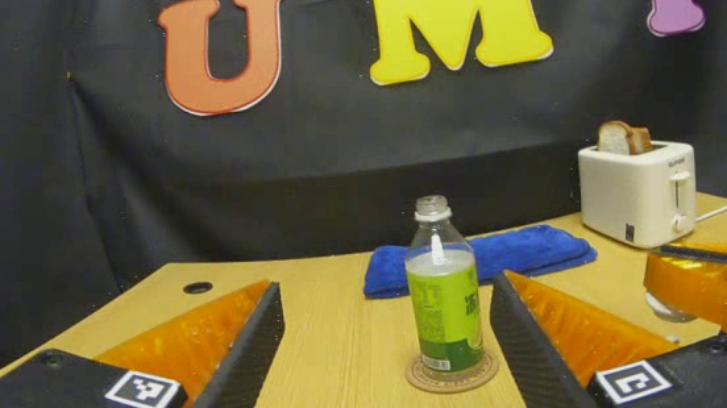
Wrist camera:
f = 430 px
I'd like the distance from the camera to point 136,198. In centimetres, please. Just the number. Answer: 81.0
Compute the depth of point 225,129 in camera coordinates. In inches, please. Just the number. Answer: 29.0
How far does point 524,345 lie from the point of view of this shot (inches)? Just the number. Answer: 4.7
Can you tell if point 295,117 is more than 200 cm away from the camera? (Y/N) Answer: N
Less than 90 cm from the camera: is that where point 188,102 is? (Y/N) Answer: Y
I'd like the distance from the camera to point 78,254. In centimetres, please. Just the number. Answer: 74.0
